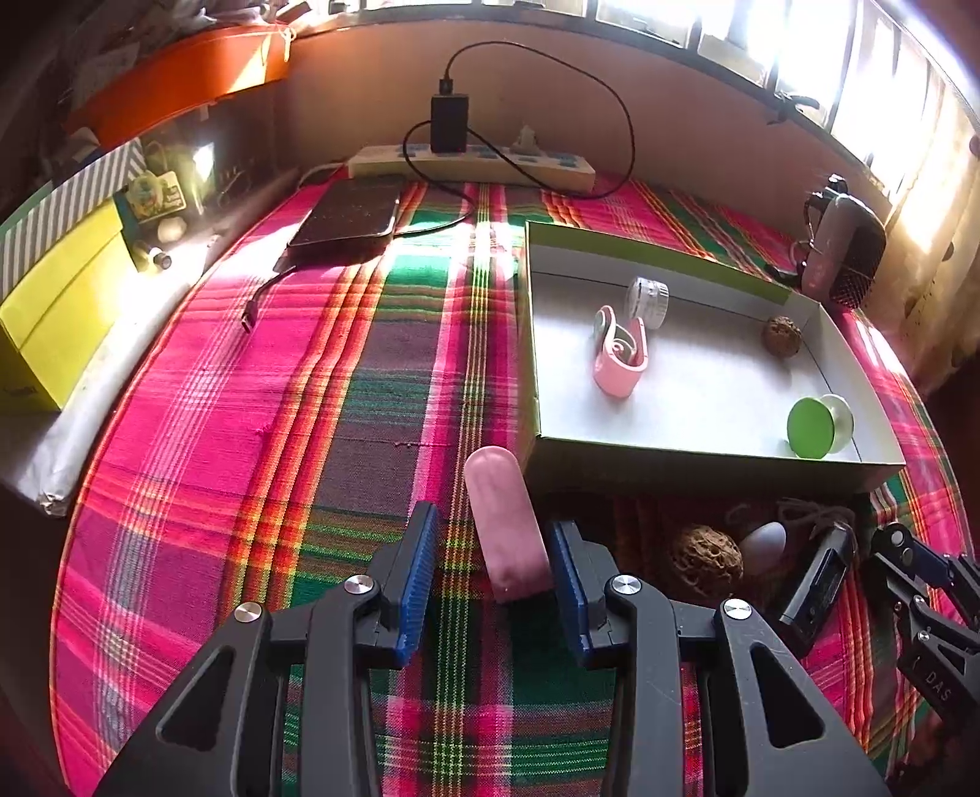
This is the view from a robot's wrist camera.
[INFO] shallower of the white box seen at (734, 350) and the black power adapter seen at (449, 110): white box
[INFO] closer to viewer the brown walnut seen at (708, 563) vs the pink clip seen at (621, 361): brown walnut
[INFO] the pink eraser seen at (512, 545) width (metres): 0.018
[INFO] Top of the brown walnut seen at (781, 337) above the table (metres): 0.027
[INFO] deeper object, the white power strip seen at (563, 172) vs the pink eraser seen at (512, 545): white power strip
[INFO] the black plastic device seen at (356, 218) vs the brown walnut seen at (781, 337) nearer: brown walnut
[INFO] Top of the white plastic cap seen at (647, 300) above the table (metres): 0.029
